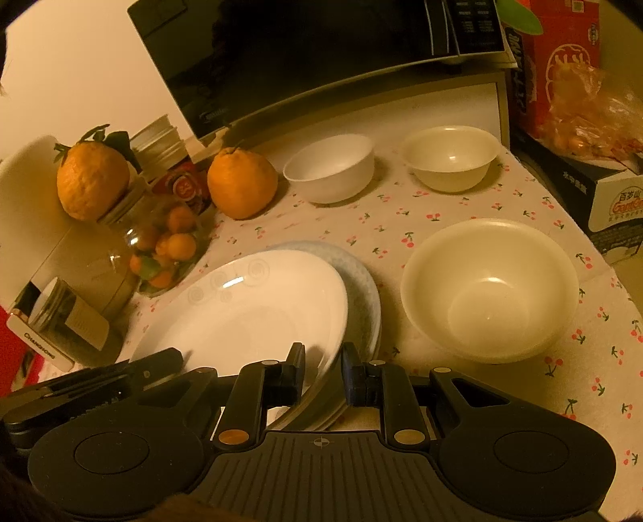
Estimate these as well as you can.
- Determine the distance from the spot at (472, 339) to the spot at (535, 335). I need it in cm. Just the number.
= 4.5
- Given 25 centimetres, is the spot at (116, 66) nearer the camera than that?
= No.
- How far does the camera sit from the spot at (527, 68)? I need it in cm. Just the number.
= 35.2
- whats closer to the camera the spot at (535, 335) or the spot at (472, 339)
= spot at (535, 335)
- Are the camera and the spot at (94, 209) separated by more than 40 centimetres?
= No.
- The spot at (226, 74): more than 60 centimetres from the lens or not?
= No.
- From where this photo was taken, how far away is the spot at (192, 272)? I need it in cm. Just the number.
= 34.1
- distance the spot at (527, 68) and the spot at (226, 74)
I need it in cm. Just the number.
= 51.6
